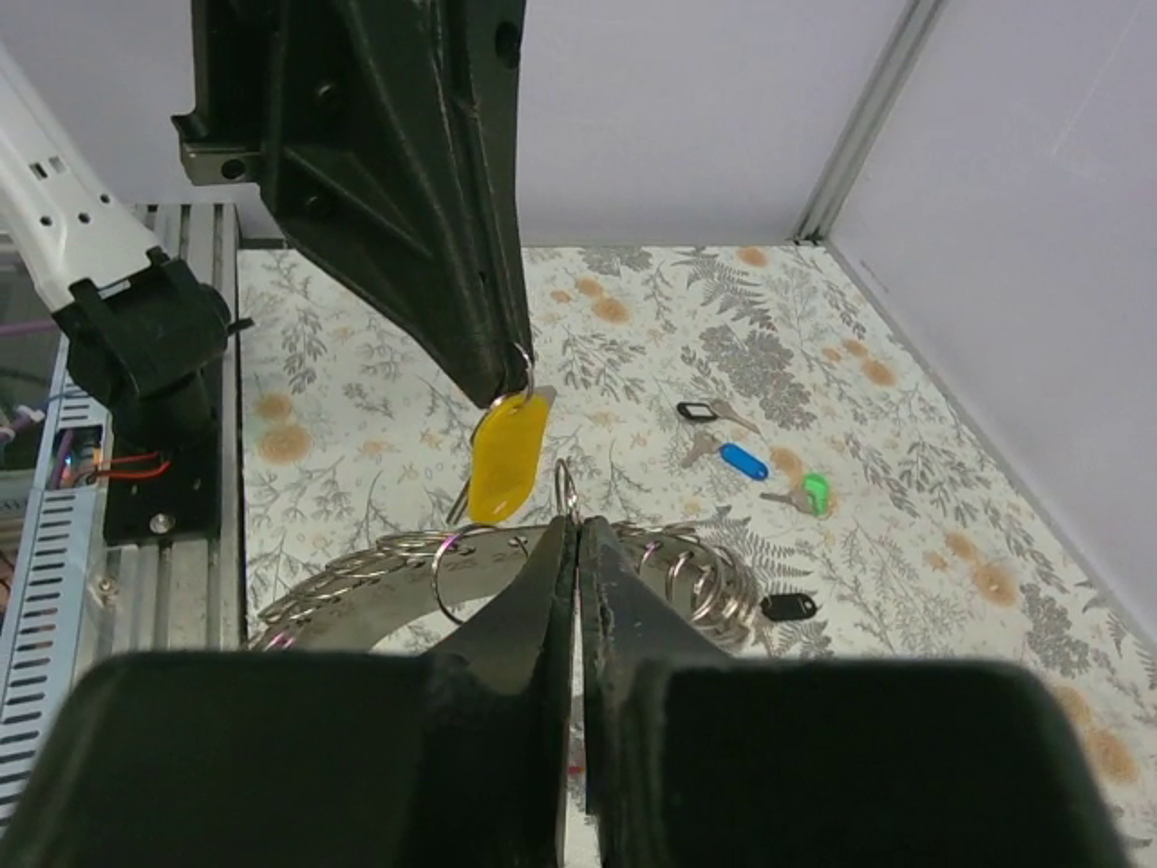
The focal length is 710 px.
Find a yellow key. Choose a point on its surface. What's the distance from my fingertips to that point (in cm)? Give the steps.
Where the fingertips would meet: pixel (581, 530), depth ≈ 14.9 cm
Yellow key: pixel (507, 452), depth ≈ 17.8 cm
Forward = object depth − fingertip depth = 17.8 − 14.9 = 2.9 cm
Right of the fingertips ≈ -1.9 cm
Down from the fingertips ≈ -1.6 cm
Total distance = √(forward² + right² + down²) = √(2.9² + (-1.9)² + (-1.6)²) = 3.8 cm
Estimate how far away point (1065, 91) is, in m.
0.648
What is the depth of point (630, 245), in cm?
83.5
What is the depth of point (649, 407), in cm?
66.5
